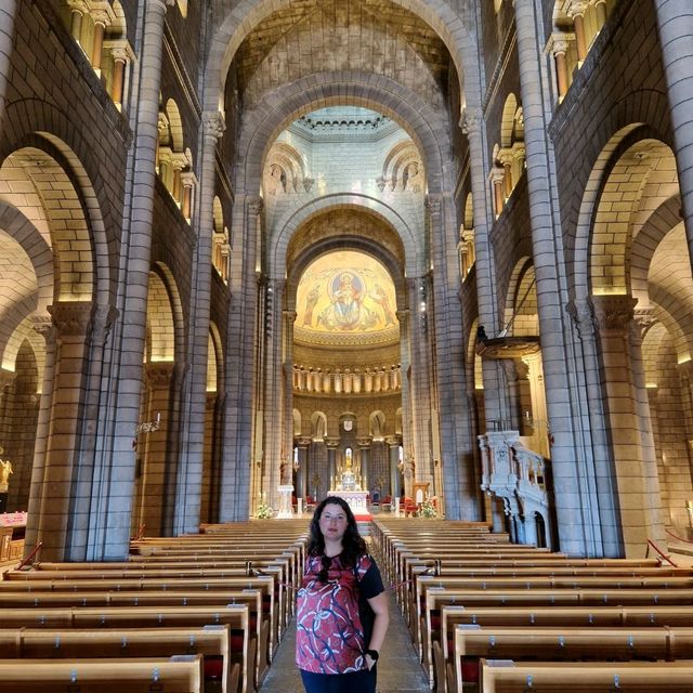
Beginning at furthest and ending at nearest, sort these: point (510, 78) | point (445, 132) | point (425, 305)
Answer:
point (425, 305)
point (445, 132)
point (510, 78)

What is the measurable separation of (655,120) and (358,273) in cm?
3863

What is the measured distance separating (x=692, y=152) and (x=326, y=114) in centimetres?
3055

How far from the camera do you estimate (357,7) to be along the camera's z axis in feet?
75.1

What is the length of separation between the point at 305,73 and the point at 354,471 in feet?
96.3

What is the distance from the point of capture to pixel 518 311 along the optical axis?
1546 cm

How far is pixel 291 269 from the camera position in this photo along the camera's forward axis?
122ft

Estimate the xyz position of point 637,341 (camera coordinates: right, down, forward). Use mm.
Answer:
(5263, -88, 10180)

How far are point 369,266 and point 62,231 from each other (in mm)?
36160

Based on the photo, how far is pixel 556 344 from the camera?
34.7ft

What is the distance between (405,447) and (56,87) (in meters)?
28.3

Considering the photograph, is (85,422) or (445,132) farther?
(445,132)

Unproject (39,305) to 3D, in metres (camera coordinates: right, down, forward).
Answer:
(-5.79, -0.77, 10.61)

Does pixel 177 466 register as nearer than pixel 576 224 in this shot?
No

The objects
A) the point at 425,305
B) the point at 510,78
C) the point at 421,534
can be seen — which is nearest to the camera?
the point at 421,534

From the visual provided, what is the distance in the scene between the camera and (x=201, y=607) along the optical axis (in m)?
4.48

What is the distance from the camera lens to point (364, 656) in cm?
289

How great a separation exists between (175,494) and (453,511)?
1042cm

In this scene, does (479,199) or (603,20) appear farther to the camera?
(479,199)

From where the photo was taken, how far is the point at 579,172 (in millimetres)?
10195

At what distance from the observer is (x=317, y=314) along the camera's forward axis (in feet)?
152

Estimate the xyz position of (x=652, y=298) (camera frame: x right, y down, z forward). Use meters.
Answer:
(9.07, -1.43, 16.67)

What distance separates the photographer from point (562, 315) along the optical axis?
34.8ft
